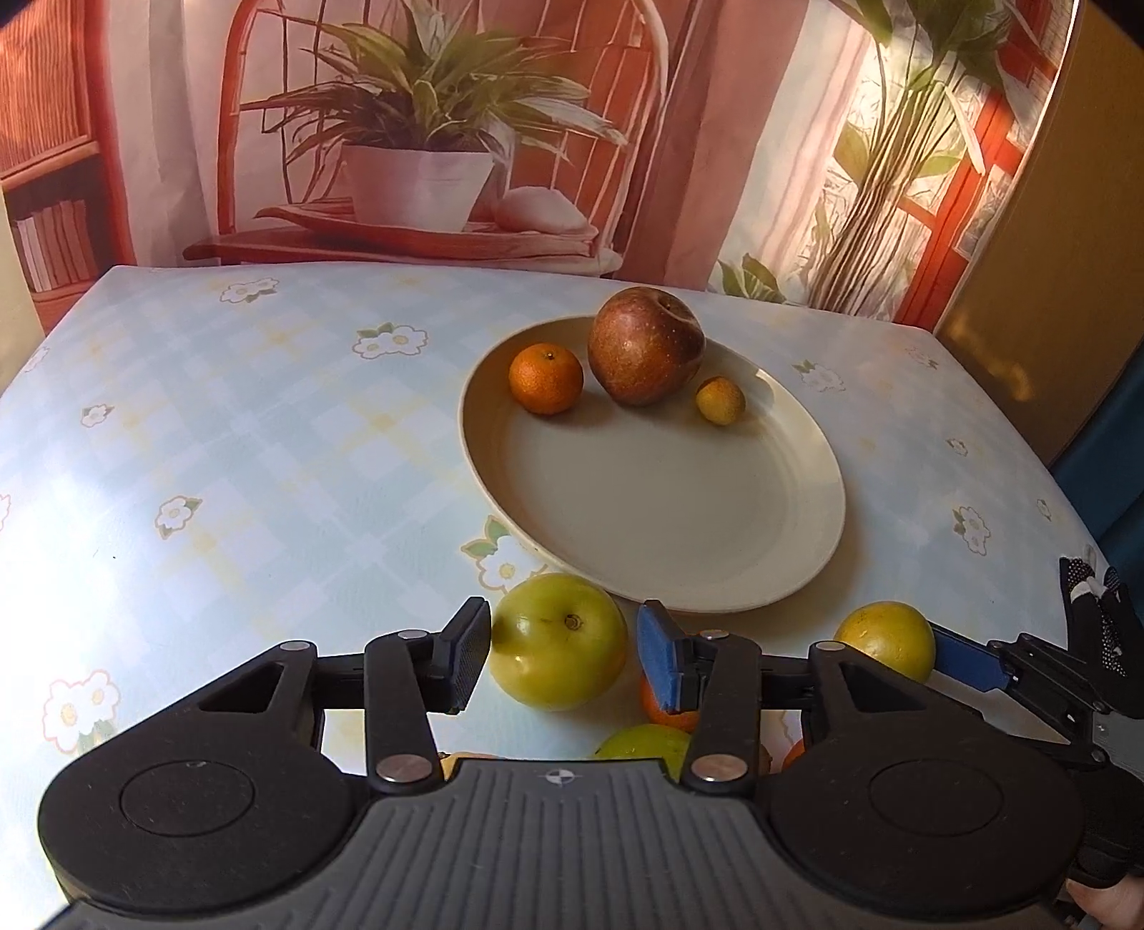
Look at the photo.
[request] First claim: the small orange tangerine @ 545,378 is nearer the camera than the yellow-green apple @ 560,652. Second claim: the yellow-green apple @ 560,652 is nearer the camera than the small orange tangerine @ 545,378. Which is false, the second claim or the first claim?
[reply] the first claim
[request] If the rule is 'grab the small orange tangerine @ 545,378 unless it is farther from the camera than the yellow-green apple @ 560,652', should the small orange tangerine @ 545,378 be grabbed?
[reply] no
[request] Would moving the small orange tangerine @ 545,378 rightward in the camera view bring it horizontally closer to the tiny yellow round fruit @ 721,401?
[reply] yes
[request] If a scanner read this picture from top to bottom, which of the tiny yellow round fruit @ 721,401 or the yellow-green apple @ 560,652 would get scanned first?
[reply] the tiny yellow round fruit
